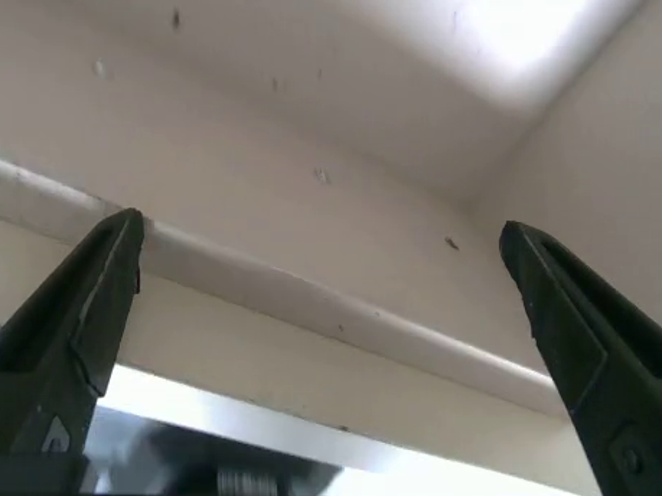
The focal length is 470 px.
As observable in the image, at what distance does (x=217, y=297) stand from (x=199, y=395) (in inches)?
1.29

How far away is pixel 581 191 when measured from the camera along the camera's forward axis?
0.698 ft

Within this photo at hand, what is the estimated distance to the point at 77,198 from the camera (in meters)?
0.120

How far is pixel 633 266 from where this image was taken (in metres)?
0.185

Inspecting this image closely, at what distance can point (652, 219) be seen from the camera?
0.603 ft

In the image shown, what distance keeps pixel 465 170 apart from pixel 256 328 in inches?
6.31

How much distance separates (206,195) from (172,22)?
97 millimetres

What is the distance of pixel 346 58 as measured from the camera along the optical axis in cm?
21.3

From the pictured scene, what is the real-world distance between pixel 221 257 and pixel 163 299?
0.066ft

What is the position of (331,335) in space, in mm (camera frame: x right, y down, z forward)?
(0, 29, 155)

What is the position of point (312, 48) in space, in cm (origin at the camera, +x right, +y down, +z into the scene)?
(-0.9, -8.9, 20.9)

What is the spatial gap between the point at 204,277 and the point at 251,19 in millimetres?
123

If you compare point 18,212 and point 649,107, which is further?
point 649,107

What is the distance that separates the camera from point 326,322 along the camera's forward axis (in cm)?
15.2

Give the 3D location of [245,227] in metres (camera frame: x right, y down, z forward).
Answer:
(-0.027, -0.007, 0.147)

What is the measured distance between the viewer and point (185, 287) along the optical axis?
0.138m

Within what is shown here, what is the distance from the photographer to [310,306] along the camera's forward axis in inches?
5.85

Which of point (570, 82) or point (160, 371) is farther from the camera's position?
point (570, 82)

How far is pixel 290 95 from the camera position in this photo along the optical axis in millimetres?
220

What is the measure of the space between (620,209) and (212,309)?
0.164m

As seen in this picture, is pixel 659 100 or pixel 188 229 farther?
pixel 659 100
